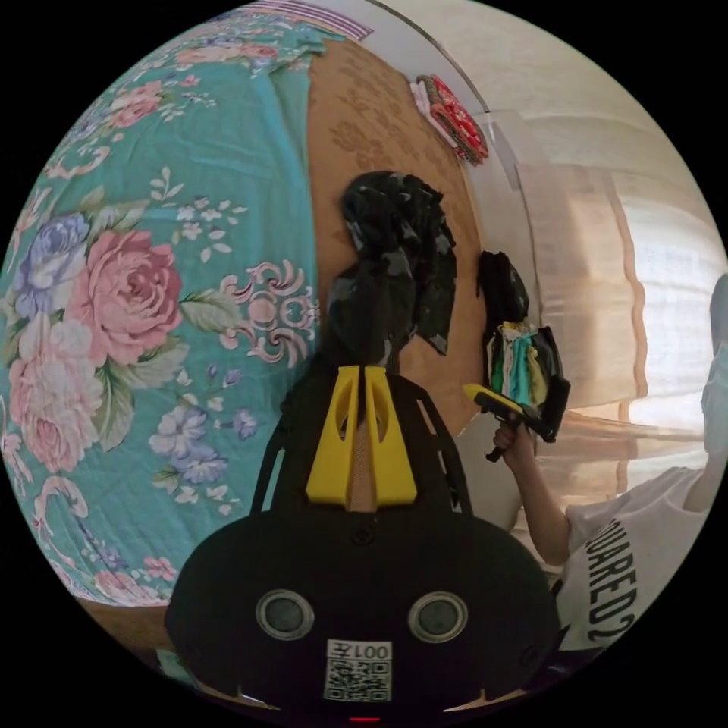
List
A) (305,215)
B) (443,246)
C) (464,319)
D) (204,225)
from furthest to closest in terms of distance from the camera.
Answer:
(464,319)
(443,246)
(305,215)
(204,225)

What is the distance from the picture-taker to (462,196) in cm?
78.6

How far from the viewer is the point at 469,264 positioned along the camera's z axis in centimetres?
76.1

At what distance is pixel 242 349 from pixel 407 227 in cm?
39.1

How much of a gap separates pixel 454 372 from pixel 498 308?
19.96 inches

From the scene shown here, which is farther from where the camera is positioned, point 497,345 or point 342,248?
point 497,345

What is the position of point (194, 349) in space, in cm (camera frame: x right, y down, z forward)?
(-16.9, -2.1, 16.9)

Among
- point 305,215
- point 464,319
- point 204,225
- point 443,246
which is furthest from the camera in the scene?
point 464,319

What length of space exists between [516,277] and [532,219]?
0.452 meters

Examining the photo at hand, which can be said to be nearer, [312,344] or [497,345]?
[312,344]

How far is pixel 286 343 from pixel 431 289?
38.9 centimetres

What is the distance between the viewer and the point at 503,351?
0.850 m

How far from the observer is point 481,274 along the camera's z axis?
85.1 cm

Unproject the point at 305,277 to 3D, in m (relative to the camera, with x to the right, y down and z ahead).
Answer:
(-0.081, -0.124, 0.261)

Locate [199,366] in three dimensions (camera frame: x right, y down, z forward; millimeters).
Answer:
(-166, -5, 173)

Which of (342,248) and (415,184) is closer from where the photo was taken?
(342,248)

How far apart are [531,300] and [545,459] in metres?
0.959

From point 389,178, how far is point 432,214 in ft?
0.573

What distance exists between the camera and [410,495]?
62 millimetres

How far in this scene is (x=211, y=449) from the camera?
0.178 meters

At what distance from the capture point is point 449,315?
0.573 metres

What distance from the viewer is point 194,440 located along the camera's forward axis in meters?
0.165

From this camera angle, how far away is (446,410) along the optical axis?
0.589 meters
